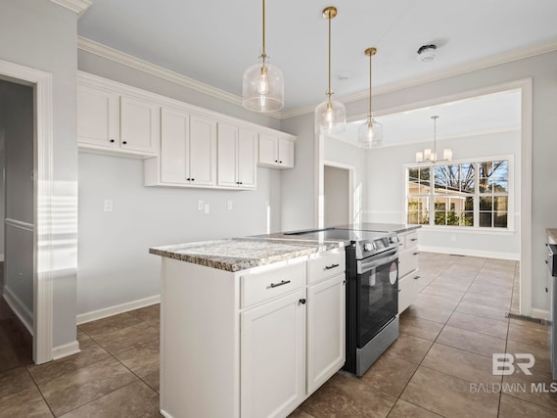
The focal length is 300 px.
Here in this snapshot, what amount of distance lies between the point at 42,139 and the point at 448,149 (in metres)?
7.12

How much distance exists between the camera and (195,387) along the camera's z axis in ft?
4.83

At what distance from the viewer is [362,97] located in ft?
14.0

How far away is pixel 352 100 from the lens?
4372mm

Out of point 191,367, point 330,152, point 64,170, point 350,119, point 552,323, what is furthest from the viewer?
point 330,152

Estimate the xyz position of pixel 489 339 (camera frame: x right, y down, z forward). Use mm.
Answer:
(1826, 1123, 2614)

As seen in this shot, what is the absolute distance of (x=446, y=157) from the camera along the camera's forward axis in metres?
6.04

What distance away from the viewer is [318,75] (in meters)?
3.74

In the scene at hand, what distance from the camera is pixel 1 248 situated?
19.0 feet

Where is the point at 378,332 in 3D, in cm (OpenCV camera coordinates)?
(75, 92, 226)

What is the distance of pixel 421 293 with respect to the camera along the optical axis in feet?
12.9

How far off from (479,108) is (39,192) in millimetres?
5904

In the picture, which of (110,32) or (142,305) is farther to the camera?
(142,305)

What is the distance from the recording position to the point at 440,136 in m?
6.92

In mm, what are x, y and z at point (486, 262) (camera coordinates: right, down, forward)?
(4035, 1045, 5886)

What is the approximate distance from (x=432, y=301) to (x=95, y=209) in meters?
3.86

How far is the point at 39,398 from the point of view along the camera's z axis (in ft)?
5.95

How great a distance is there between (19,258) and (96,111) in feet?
5.87

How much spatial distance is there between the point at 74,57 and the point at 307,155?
3.27 metres

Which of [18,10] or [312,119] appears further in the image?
[312,119]

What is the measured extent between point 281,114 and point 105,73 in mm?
2741

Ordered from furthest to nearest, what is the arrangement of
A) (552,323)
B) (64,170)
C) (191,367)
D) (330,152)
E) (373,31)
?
1. (330,152)
2. (373,31)
3. (64,170)
4. (552,323)
5. (191,367)

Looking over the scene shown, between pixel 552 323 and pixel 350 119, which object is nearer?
pixel 552 323
